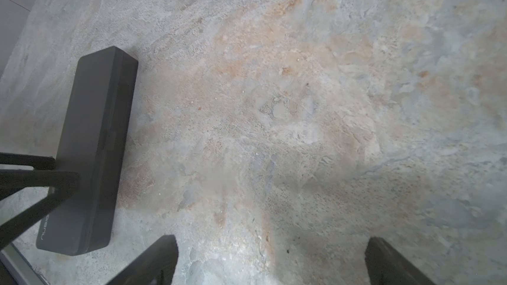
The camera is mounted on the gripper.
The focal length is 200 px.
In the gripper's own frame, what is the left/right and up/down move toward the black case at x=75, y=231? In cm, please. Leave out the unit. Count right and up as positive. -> (-18.2, -7.2)
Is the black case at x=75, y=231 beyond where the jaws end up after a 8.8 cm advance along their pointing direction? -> no
